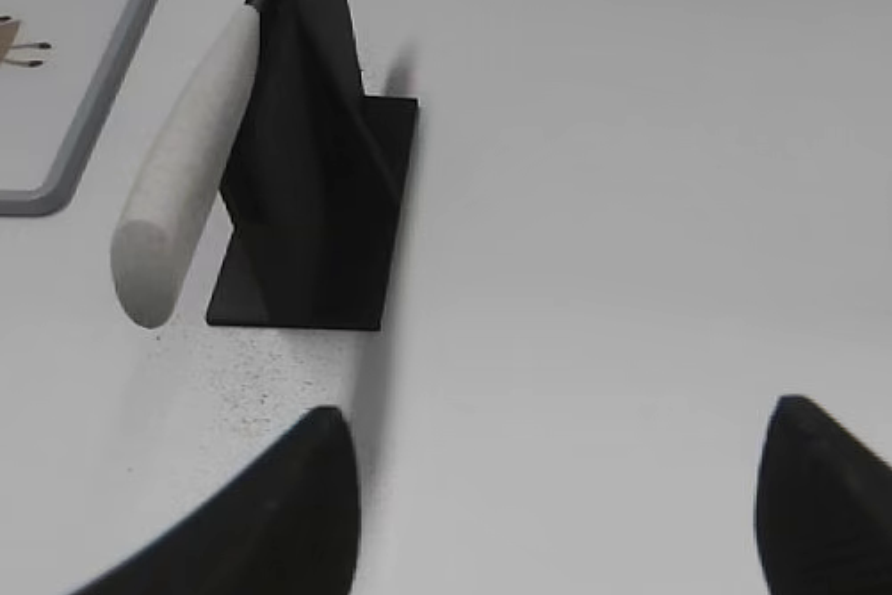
For alignment with the handle seen at (x=187, y=166), what lateral step should the arm take in centimeters?
Answer: left: 10.8
What's the camera depth reading for the handle seen at (x=187, y=166) in centimeters? Number only.
Answer: 25.9
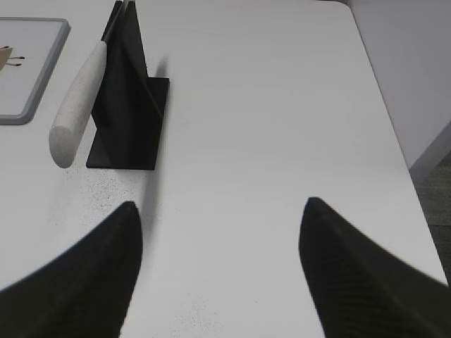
For alignment with the handle seen at (x=79, y=105), what lateral step should the arm take in centimeters?
Answer: left: 10.4
What's the camera depth reading for the handle seen at (x=79, y=105) in centimeters? Number only.
Answer: 25.9
